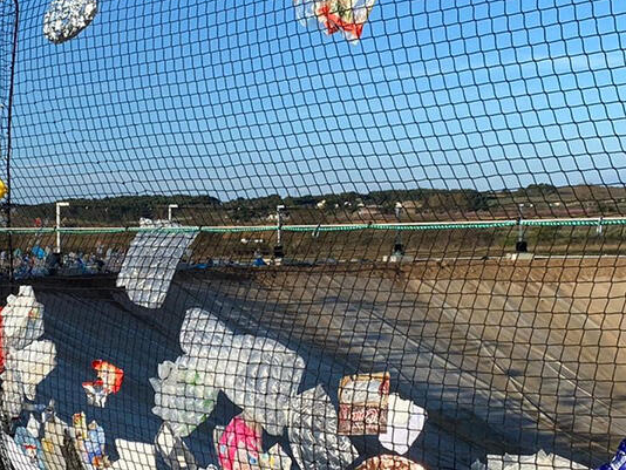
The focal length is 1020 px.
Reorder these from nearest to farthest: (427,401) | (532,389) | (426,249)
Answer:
(426,249) < (427,401) < (532,389)

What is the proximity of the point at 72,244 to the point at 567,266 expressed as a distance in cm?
259

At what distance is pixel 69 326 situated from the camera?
4212mm

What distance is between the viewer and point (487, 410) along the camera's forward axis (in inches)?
324

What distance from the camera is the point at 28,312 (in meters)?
4.27

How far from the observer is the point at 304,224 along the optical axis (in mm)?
3617

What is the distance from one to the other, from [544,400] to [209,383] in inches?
261

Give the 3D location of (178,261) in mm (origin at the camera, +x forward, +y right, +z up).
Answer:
(3718, -492, -99)

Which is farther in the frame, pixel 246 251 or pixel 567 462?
pixel 246 251

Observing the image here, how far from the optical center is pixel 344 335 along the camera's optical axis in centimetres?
460

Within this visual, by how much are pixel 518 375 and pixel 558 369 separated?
64 cm

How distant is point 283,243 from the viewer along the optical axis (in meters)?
3.86

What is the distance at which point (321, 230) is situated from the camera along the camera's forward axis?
362 centimetres

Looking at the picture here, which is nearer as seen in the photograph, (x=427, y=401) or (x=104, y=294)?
(x=104, y=294)

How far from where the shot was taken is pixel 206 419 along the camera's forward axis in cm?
353

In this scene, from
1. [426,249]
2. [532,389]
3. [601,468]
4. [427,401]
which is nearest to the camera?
[601,468]

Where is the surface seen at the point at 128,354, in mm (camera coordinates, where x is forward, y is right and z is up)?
(3897, -714, -463)

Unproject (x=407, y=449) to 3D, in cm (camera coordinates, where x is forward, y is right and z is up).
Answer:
(311, 28, -65)

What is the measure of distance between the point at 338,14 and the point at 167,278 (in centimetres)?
113

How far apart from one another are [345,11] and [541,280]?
2364 mm

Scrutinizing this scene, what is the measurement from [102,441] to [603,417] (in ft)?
17.1

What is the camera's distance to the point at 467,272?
5977 millimetres

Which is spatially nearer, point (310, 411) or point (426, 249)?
point (310, 411)
